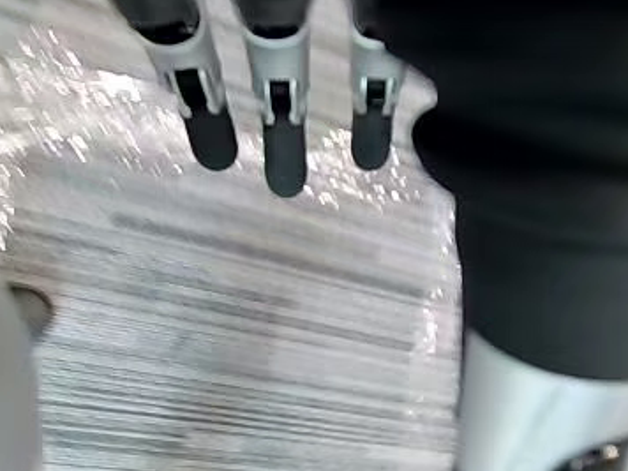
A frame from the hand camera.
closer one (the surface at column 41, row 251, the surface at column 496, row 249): The surface at column 496, row 249.
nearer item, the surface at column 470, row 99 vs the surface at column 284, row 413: The surface at column 470, row 99.
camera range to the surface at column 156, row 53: 15.1 cm.
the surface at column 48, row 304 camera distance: 47.4 cm.
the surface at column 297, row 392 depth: 53.6 cm.
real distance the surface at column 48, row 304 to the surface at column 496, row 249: 48.7 cm.
